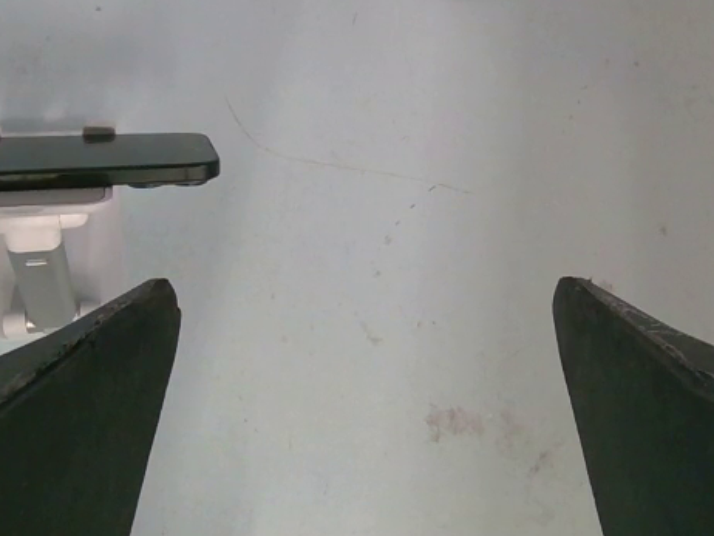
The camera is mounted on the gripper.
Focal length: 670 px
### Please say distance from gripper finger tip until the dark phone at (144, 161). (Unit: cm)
16.0 centimeters in a straight line.

